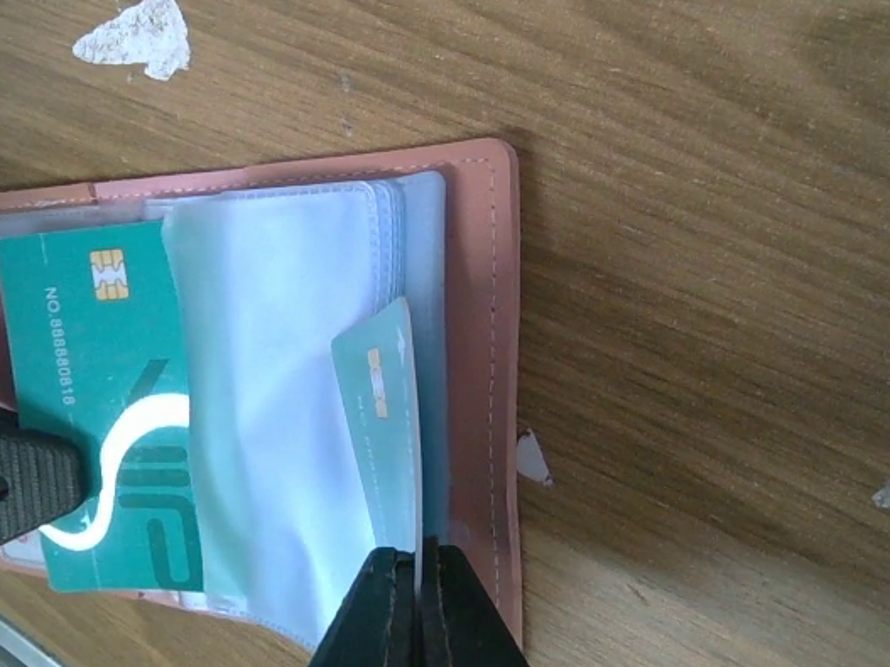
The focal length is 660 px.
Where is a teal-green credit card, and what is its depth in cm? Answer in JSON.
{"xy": [98, 350], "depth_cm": 14.9}
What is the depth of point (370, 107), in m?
0.126
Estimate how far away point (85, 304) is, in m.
0.147
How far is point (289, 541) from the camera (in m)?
0.144
